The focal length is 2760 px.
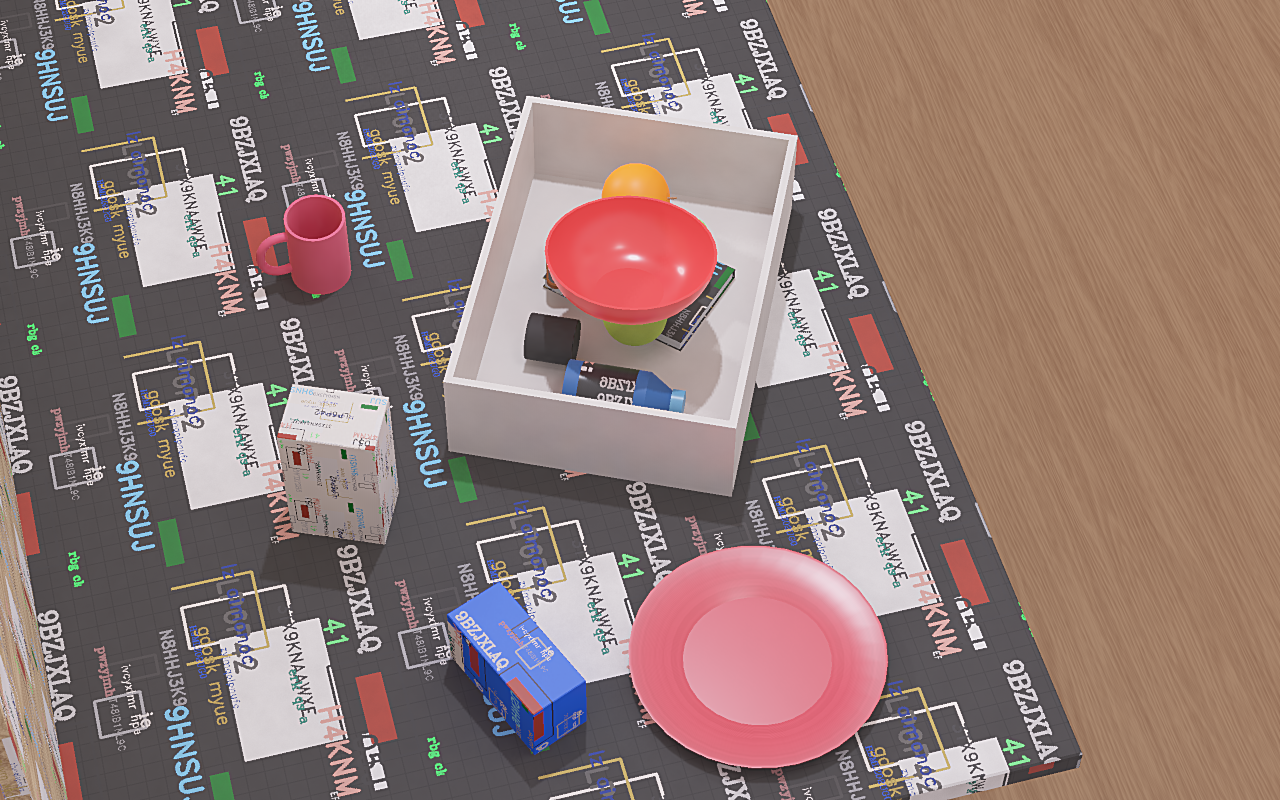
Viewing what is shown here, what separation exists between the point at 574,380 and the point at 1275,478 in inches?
55.36

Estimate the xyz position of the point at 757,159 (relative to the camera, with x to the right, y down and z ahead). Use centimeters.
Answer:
(12.9, -26.3, 302.7)

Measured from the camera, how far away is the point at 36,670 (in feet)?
8.499

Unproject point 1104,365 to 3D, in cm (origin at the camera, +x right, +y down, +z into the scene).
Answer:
(67.3, -5.0, 400.6)

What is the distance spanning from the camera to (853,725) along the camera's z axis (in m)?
2.679

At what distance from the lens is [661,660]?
272.7cm

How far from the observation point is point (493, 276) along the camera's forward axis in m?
2.947

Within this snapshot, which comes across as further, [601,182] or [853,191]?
[853,191]

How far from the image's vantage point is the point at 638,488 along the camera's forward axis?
2863 millimetres

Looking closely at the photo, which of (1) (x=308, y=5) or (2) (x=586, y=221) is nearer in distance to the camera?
(2) (x=586, y=221)

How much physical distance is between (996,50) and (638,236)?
1595 millimetres

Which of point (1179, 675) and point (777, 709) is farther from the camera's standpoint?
point (1179, 675)

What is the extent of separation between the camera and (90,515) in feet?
9.304

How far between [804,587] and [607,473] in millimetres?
245

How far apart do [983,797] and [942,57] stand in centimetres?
131.7

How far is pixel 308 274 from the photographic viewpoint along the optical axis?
2986 mm

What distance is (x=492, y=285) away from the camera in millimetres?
2950
